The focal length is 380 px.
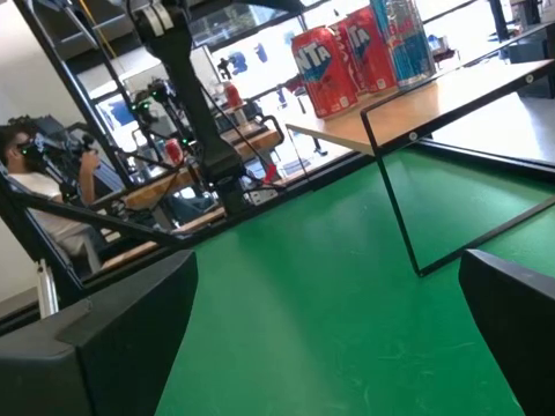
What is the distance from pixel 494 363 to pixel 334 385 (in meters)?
0.125

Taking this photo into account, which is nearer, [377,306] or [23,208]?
[377,306]

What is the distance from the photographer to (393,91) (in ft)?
1.759

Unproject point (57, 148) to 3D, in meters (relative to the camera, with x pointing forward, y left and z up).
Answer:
(2.167, 1.221, 0.332)

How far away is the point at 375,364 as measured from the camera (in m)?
0.310

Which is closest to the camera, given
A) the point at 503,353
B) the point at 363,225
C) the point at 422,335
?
the point at 503,353

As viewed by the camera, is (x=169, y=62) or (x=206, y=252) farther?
(x=206, y=252)

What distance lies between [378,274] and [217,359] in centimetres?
20.0

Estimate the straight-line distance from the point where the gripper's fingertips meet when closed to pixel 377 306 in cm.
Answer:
28.8

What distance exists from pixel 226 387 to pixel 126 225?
478 millimetres

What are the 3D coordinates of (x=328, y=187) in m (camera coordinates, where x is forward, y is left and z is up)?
(0.752, -0.105, 0.041)

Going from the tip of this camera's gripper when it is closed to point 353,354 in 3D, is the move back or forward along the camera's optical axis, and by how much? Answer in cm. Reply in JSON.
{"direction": "forward", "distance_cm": 22.4}

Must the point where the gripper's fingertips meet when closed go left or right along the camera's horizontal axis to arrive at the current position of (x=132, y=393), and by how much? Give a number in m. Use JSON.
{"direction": "left", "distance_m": 0.047}

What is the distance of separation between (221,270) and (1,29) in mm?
3710

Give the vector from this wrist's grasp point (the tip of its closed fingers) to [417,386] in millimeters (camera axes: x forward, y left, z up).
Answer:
(166, -88, -116)

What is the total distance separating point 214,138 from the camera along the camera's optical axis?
27.29 inches

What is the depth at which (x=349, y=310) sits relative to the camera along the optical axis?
387 millimetres

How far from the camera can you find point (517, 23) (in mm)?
3271

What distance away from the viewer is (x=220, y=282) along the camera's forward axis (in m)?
0.575

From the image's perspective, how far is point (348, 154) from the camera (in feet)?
2.675

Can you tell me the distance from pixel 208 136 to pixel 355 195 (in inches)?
11.17

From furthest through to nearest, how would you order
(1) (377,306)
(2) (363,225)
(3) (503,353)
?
(2) (363,225), (1) (377,306), (3) (503,353)

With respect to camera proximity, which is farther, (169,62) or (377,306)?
(169,62)

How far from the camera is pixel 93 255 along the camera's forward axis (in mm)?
815

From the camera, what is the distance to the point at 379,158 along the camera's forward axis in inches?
13.72

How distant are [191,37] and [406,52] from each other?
33.7 cm

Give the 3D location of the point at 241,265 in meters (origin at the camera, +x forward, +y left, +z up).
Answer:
(0.597, 0.056, -0.090)
